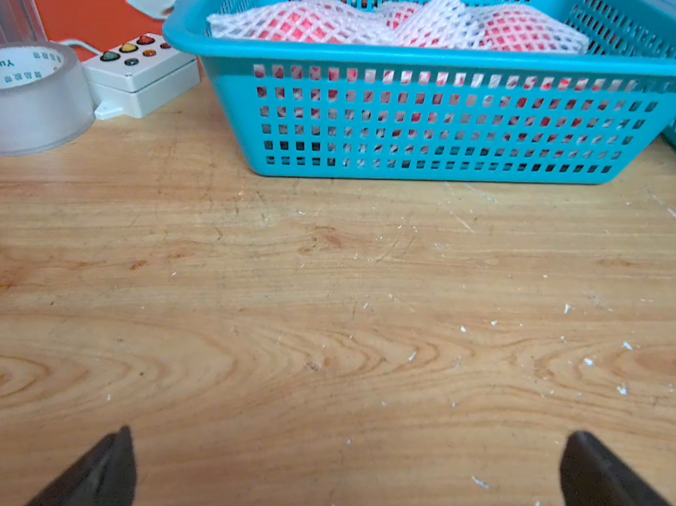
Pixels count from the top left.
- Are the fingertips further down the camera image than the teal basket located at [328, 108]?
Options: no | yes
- yes
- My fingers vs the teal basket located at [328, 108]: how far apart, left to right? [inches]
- 0.5 inches to the left
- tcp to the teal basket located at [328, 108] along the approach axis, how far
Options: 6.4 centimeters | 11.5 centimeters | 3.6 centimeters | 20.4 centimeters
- 20.4 centimeters
